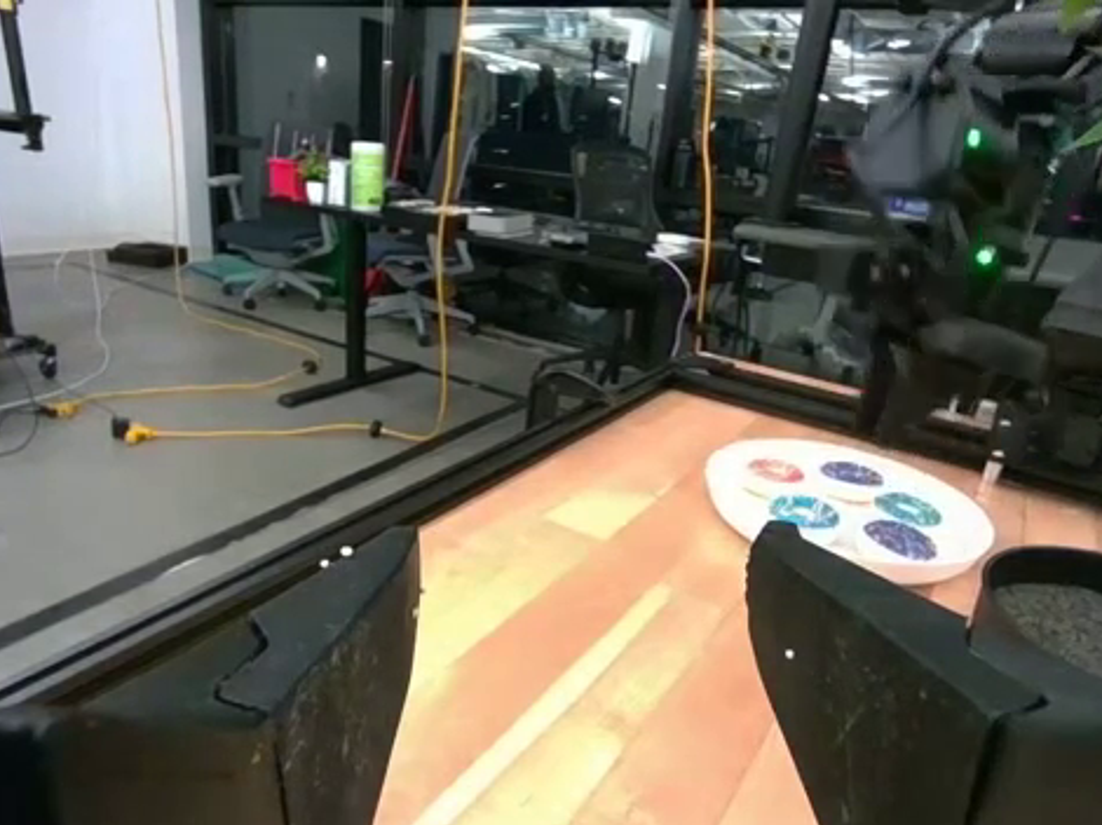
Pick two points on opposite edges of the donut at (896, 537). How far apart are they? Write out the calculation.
True span ≈ 4.6 cm
Edge pixels: (868, 523), (935, 556)
Span in pixels = √((935 - 868)² + (556 - 523)²) = 75 px
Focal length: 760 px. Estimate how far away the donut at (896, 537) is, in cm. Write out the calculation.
Distance from the camera = focal length × true span / span in pixels = 760 × 4.6 / 75 = 46.6 cm
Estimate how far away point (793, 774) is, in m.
0.327
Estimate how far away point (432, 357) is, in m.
3.757
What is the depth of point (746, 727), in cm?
35.3
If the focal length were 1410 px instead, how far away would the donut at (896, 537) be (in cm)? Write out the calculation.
Distance from the camera = focal length × true span / span in pixels = 1410 × 4.6 / 75 = 86.5 cm
